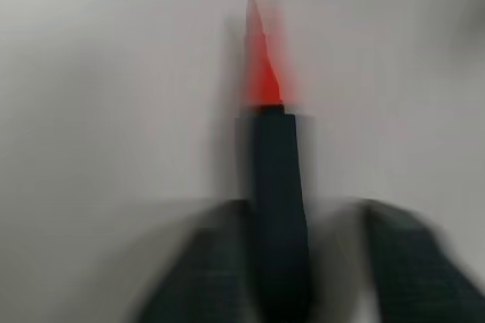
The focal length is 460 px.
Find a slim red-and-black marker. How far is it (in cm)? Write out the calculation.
Pixel: (277, 229)
Endpoints: (250, 224), (306, 221)
Size in pixels = √((306 - 250)² + (224 - 221)²) = 56 px
Actual size ≈ 1.2 cm
Distance = focal length · actual size / size in pixels = 460 · 1.2 / 56 = 9.9 cm
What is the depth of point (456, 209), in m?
0.106
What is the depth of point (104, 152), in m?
0.102
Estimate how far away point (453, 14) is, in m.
0.115
